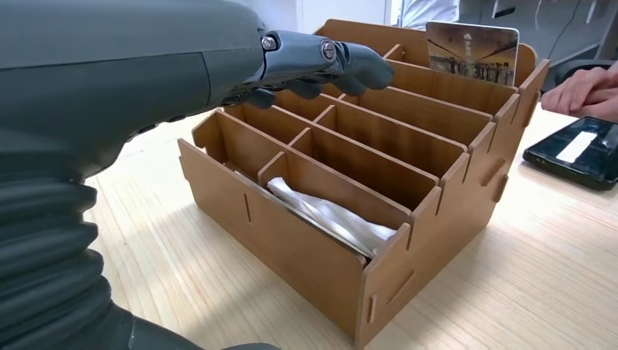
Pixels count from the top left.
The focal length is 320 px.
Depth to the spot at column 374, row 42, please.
About 25.9 centimetres.
